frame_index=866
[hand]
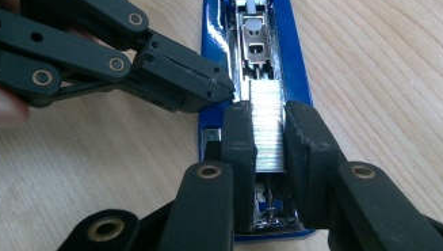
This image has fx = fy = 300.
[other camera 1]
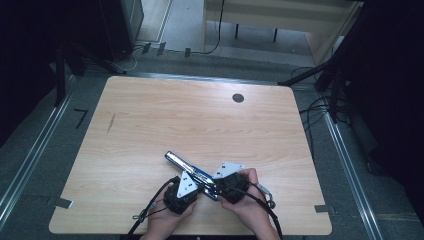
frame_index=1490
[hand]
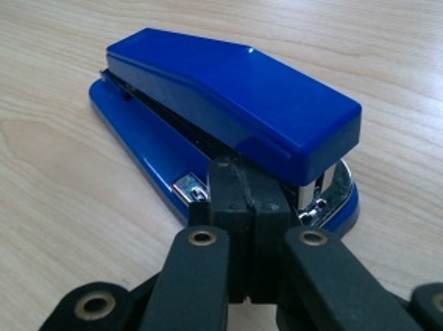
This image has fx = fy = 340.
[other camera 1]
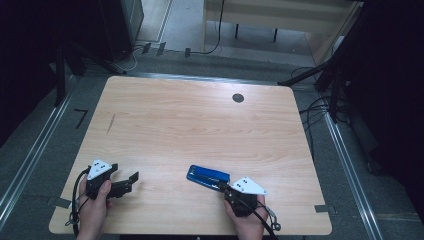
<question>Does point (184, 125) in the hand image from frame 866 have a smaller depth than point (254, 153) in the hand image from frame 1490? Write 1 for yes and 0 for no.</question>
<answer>0</answer>
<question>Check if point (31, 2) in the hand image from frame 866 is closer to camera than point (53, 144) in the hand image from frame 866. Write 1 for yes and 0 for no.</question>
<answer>1</answer>
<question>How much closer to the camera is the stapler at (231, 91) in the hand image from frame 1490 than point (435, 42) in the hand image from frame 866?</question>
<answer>6.8 centimeters</answer>
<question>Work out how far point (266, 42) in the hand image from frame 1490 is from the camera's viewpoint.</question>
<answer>approx. 19.9 centimeters</answer>
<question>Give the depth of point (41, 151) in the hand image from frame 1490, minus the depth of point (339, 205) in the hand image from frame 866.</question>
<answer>9.5 centimeters</answer>
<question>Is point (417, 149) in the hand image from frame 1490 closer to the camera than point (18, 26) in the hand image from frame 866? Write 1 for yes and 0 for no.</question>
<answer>0</answer>
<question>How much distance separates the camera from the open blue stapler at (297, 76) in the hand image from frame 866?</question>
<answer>approx. 14.4 centimeters</answer>
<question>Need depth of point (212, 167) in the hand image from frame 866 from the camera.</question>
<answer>approx. 6.8 centimeters</answer>
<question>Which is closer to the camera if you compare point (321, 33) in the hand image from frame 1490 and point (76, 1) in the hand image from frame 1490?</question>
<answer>point (321, 33) in the hand image from frame 1490</answer>
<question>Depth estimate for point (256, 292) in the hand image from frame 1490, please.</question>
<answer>approx. 7.9 centimeters</answer>
